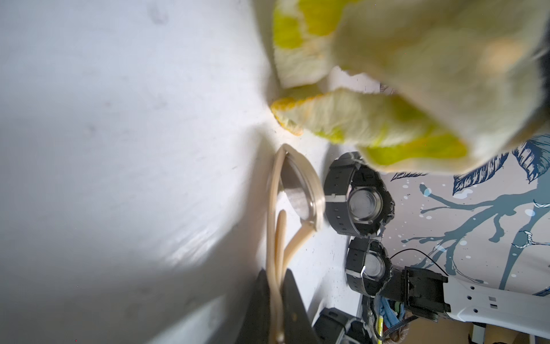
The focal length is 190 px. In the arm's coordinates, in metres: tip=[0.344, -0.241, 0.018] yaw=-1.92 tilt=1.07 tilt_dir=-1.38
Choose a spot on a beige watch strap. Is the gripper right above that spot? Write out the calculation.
Beige watch strap: at (281, 235)
Spot straight below the gripper: (256, 271)
Gap right in the picture ~ -0.005 m, after correcting for the viewing angle (in raw pixels, the point is right of the landing spot)
Gap up in the picture ~ 0.022 m
Picture right, in the arm's axes = (cos(yaw), sin(yaw)) = (cos(-1.92), sin(-1.92)) = (-0.342, -0.940)
Picture up, in the arm's axes = (-sin(yaw), cos(yaw)) = (0.940, -0.342)
Move = gap right * picture right + gap up * picture up = -0.005 * (-0.342, -0.940) + 0.022 * (0.940, -0.342) = (0.022, -0.003) m
Target = tip + move = (0.344, -0.241) + (0.022, -0.003) = (0.366, -0.244) m
Length of the move = sqrt(0.022**2 + (-0.003)**2) = 0.022 m
Lined up (within 0.02 m)? 0.022 >= 0.02, so no
